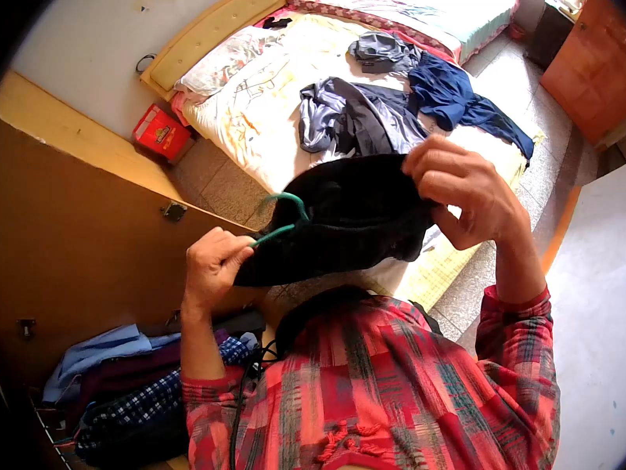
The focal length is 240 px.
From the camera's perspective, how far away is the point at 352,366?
0.257m

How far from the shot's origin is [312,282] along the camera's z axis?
4.855ft

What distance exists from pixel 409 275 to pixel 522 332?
0.605m

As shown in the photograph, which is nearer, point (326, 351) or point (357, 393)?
point (357, 393)

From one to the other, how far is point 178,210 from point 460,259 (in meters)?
0.896

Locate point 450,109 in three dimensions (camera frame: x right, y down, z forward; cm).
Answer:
(58.3, -55.2, 81.4)

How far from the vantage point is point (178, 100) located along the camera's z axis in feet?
4.107

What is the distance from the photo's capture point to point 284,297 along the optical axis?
1.461 m

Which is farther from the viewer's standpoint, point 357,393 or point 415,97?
point 415,97

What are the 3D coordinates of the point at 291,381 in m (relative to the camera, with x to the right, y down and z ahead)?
(-0.028, 0.173, 0.247)

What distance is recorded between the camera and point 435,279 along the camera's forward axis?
78.5cm

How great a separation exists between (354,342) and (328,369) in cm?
6.0

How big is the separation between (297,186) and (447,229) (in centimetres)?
18.2

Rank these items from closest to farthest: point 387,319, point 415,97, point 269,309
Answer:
point 387,319, point 415,97, point 269,309

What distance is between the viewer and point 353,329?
328 mm

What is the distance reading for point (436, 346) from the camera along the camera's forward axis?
260 millimetres

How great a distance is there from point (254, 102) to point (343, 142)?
22.64 inches

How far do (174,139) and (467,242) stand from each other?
1.956 m

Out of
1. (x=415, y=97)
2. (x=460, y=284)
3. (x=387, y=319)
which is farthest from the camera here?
(x=460, y=284)

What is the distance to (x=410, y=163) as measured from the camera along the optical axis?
19.6 cm

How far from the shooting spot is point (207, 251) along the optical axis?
0.274 m

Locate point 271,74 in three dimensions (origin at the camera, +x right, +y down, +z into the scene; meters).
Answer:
(-0.248, -0.888, 1.104)
